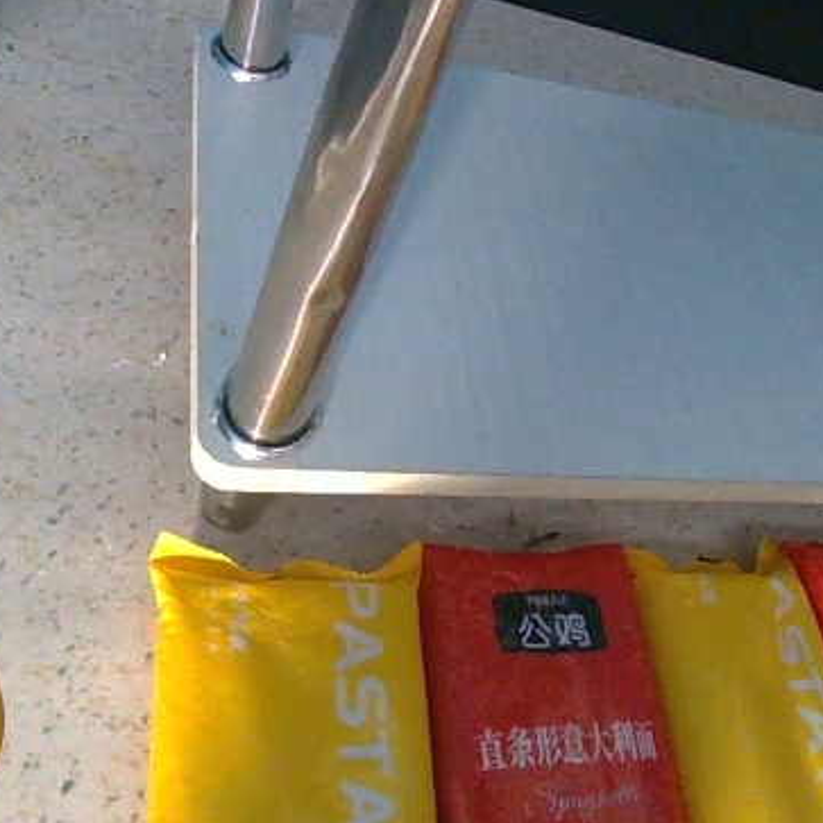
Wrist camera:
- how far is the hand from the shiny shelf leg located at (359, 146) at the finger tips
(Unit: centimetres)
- about 11.0 centimetres
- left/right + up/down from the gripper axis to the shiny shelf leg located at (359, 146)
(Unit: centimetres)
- left by 1.1 centimetres and up by 3.4 centimetres
